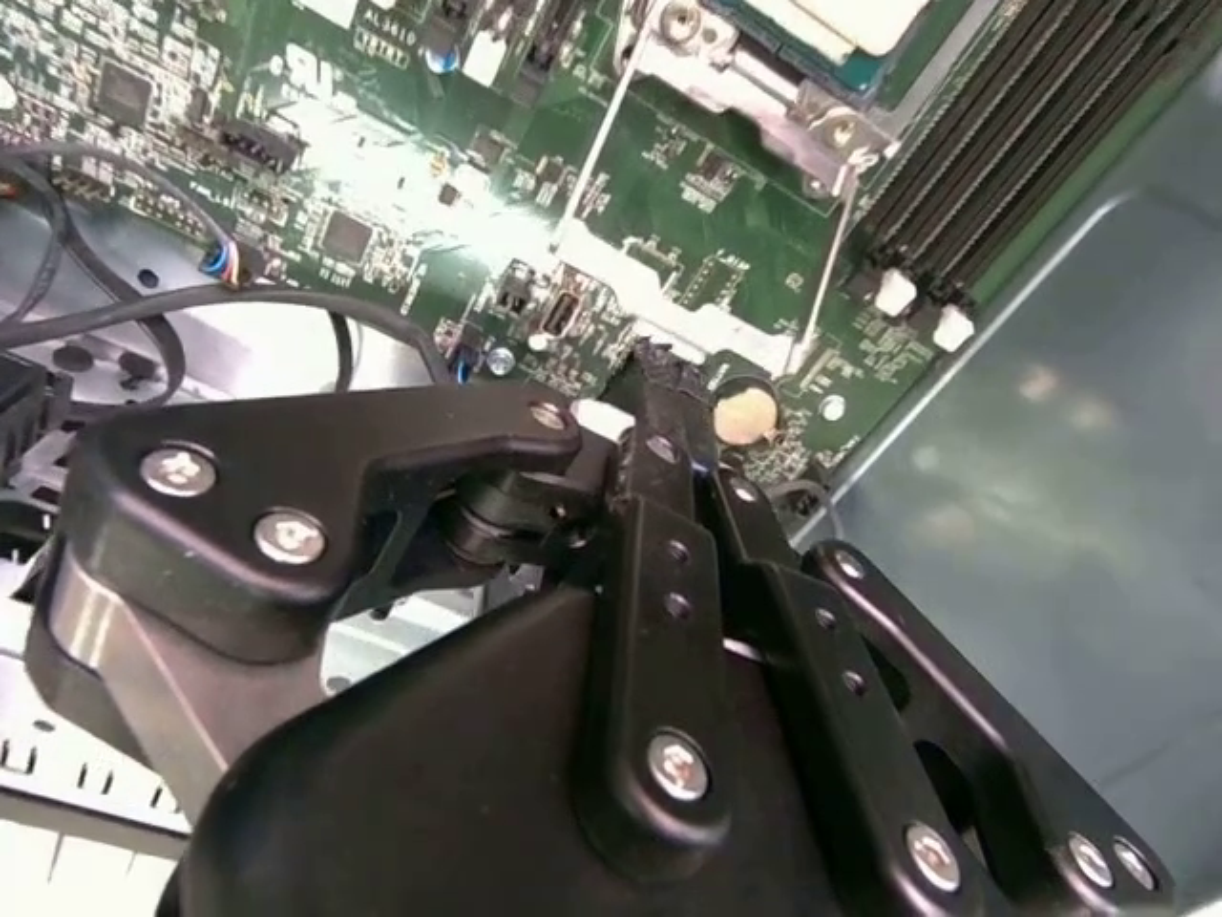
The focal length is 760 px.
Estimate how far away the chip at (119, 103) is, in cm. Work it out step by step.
Physical size ≈ 1.3 cm
Edges: (114, 121), (130, 72)
Apparent size = √((130 - 114)² + (121 - 72)²) = 52 px
Depth = focal length × physical size / apparent size = 760 × 1.3 / 52 = 19.0 cm
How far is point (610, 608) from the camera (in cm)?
8.2
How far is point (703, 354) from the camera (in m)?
0.221
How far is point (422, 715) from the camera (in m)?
0.064
